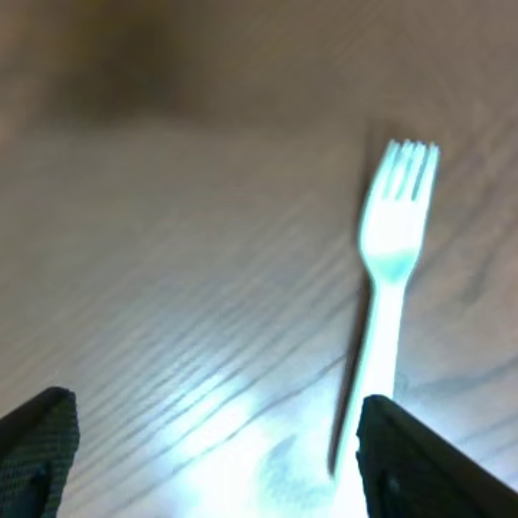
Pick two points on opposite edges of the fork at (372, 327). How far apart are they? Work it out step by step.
Real size ≈ 14.7 cm
Edges: (346, 462), (409, 142)
Size in pixels = √((409 − 346)² + (462 − 142)²) = 326 px
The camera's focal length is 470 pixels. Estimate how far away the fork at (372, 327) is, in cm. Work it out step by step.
Depth = focal length × real size ÷ size in pixels = 470 × 14.7 ÷ 326 = 21.2 cm
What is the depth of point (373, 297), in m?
0.203
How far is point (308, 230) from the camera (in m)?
0.198
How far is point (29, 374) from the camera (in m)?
0.210
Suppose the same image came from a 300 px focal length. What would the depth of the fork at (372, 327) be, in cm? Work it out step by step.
Depth = focal length × real size ÷ size in pixels = 300 × 14.7 ÷ 326 = 13.5 cm
